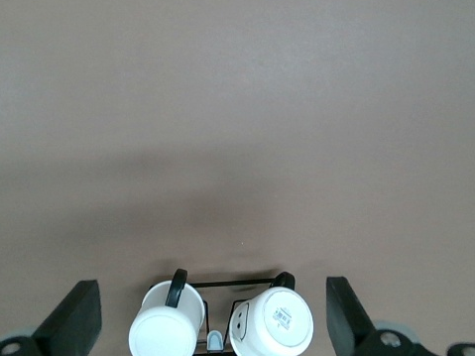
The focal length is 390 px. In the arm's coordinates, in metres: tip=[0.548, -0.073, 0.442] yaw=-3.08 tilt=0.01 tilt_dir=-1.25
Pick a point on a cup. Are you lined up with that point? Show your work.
Cup: at (168, 322)
Spot straight below the gripper: (230, 153)
Offset right in the picture ≈ -0.078 m
Offset up in the picture ≈ -0.193 m
Picture right, in the arm's axes = (cos(yaw), sin(yaw)) = (cos(-3.08), sin(-3.08)) = (-0.998, -0.062)
Picture up, in the arm's axes = (-sin(yaw), cos(yaw)) = (0.062, -0.998)
Move = offset right × picture right + offset up × picture up = -0.078 × (-0.998, -0.062) + (-0.193) × (0.062, -0.998) = (0.066, 0.197) m
Goal = tip + move = (0.548, -0.073) + (0.066, 0.197) = (0.614, 0.124) m
Distance to move = √(0.066² + 0.197²) = 0.208 m
Lined up (within 0.02 m)? 0.208 ≥ 0.02, so no
